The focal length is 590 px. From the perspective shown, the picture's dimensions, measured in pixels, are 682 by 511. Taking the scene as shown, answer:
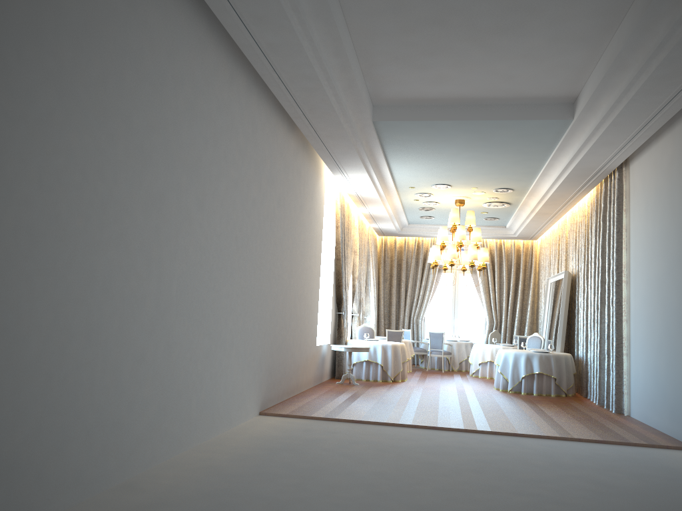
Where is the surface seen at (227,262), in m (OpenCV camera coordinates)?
(-1.27, 0.08, 6.61)

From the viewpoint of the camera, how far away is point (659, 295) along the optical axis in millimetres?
8305

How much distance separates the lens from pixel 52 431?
372 cm

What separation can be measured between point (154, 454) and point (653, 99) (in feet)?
21.7

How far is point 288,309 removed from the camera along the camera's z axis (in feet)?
30.3

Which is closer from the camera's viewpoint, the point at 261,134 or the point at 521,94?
the point at 261,134

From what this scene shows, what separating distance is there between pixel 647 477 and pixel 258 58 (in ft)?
18.9

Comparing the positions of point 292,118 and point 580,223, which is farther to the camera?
point 580,223

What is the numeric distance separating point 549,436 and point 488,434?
0.74m

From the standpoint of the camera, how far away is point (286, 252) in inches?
356

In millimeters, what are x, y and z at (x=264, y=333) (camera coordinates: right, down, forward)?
(-1042, 1070, 8074)

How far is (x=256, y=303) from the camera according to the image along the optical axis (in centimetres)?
766

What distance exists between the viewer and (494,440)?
7.01 m

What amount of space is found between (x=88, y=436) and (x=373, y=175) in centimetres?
826

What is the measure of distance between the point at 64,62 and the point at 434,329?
22839mm

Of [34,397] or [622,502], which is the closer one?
[34,397]

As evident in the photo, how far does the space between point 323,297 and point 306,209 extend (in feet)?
10.4

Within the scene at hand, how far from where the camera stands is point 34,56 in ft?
11.3

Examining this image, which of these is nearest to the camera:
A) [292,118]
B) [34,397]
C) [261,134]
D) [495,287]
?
[34,397]

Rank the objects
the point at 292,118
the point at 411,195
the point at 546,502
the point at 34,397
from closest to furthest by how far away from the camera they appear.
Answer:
the point at 34,397, the point at 546,502, the point at 292,118, the point at 411,195

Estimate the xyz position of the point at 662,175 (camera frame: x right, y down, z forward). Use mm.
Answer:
(4546, -1126, 8355)

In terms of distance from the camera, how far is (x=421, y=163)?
441 inches

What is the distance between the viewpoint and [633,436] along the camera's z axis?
7.60 m
